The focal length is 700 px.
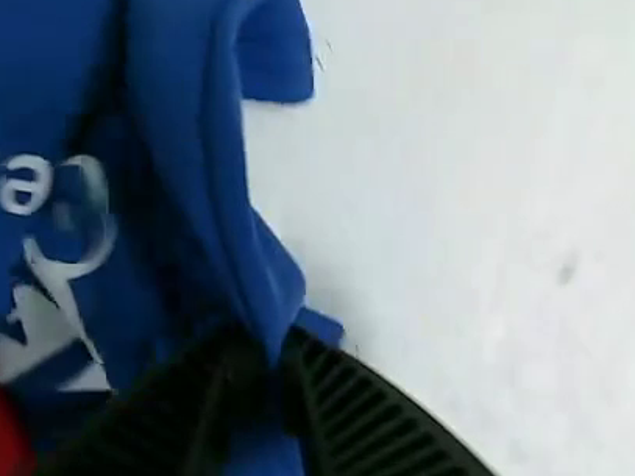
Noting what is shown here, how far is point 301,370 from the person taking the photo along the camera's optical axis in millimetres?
119

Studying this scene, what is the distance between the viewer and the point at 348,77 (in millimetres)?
201

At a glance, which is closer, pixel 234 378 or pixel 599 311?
pixel 234 378

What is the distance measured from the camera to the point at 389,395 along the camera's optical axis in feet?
0.36

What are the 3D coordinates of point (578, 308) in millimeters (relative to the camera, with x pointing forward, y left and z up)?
(208, -76, -20)

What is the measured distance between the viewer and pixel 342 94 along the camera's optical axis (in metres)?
0.20

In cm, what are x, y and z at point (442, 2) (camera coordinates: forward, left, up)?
(19.8, -3.5, 6.6)

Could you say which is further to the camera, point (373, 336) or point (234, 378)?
point (373, 336)

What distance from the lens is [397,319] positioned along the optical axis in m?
0.21

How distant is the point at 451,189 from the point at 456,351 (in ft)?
0.16

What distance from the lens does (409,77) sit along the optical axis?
201 millimetres

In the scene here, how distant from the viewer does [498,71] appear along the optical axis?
7.88 inches

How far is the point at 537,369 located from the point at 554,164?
0.197 feet

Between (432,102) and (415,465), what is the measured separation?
12.9 centimetres

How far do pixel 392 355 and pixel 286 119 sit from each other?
7.6 centimetres

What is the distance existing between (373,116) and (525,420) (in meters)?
0.10

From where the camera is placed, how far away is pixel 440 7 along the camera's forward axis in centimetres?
19.9

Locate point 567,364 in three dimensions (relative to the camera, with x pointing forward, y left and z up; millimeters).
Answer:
(210, -73, -37)

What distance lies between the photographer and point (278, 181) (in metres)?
0.20

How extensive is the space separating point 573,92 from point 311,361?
0.12 m

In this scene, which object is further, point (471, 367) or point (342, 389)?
point (471, 367)
